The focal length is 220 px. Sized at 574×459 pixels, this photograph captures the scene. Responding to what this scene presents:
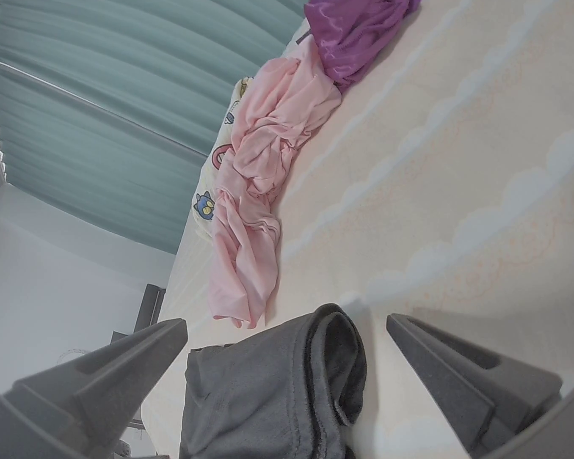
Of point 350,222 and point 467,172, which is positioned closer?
point 467,172

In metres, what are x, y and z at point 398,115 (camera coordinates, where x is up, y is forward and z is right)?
(0.087, 0.147, 0.088)

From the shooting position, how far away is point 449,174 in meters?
0.103

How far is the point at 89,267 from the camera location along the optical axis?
1.975 meters

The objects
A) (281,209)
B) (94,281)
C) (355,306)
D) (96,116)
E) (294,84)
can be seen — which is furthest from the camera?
(94,281)

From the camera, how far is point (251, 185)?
26.6cm

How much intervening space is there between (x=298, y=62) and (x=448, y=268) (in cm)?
26.1

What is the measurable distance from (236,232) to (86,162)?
2.299 m

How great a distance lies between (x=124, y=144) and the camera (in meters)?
1.461

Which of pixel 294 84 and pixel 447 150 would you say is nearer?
pixel 447 150

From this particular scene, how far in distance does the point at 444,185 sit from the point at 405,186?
0.086 ft

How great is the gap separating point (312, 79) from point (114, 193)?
2.410m

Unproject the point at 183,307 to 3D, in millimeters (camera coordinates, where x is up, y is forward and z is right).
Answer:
(-225, 570, -290)

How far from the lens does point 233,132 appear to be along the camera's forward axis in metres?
0.256

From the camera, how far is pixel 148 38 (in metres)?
0.918

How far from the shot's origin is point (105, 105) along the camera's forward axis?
1186 mm

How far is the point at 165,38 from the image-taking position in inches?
37.05

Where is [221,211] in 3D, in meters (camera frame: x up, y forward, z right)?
(0.021, 0.252, -0.078)

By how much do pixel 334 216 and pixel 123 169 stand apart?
217.4cm

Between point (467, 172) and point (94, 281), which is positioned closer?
point (467, 172)

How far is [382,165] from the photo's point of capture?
149 millimetres

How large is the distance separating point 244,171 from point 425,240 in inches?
8.38

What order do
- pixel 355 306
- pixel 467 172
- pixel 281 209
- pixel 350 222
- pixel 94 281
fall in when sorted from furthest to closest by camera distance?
pixel 94 281 > pixel 281 209 > pixel 350 222 > pixel 355 306 > pixel 467 172
